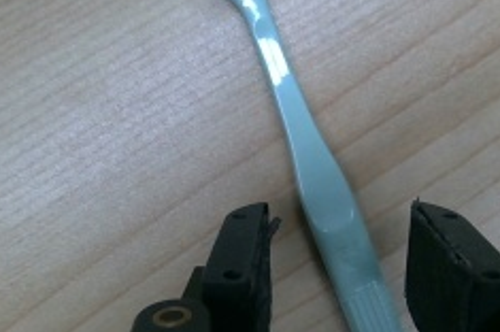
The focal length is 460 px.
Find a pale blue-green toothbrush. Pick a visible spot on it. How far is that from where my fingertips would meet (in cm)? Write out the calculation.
Where the fingertips would meet: at (331, 245), depth ≈ 11.4 cm
Pale blue-green toothbrush: at (309, 160), depth ≈ 11.2 cm
Ahead = object depth - fingertip depth = 11.2 - 11.4 = -0.2 cm
Right of the fingertips ≈ -0.5 cm
Down from the fingertips ≈ -2.1 cm
Total distance = sqrt(ahead^2 + right^2 + down^2) = sqrt((-0.2)^2 + (-0.5)^2 + (-2.1)^2) = 2.2 cm
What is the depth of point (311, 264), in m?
0.12
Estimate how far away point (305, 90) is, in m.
0.11
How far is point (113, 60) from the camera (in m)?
0.11
